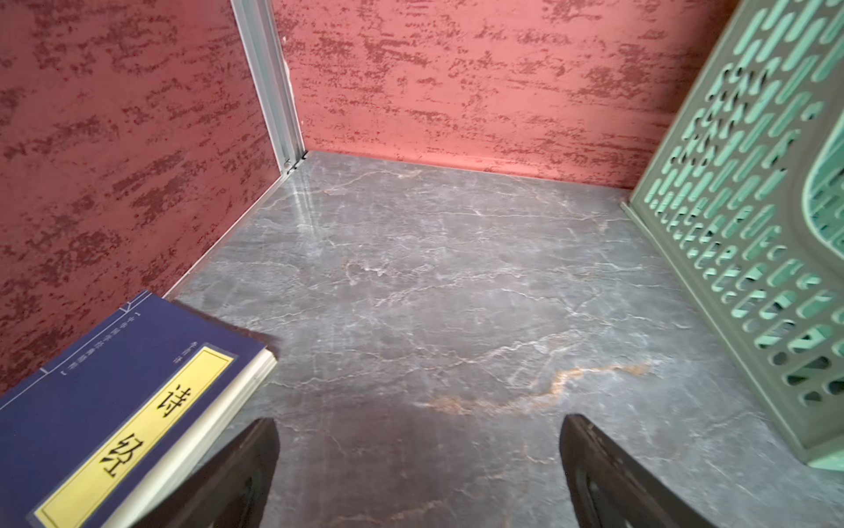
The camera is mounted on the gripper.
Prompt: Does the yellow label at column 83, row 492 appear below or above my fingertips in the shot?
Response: below

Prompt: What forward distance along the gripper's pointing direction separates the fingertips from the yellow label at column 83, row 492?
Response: roughly 1.9 cm

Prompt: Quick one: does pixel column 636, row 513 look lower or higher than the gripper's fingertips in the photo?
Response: lower

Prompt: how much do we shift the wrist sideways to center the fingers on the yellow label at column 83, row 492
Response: left 16.4 cm

